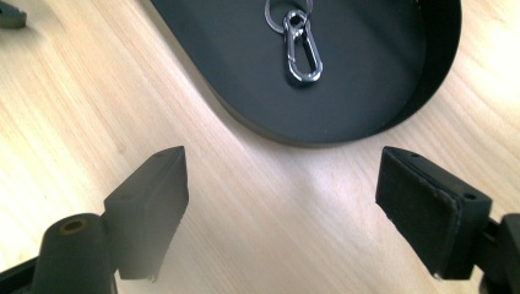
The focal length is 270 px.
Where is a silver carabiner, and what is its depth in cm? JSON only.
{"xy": [297, 31], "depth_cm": 17.3}
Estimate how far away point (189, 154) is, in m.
0.165
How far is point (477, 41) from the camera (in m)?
0.180
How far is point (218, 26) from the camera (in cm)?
17.5
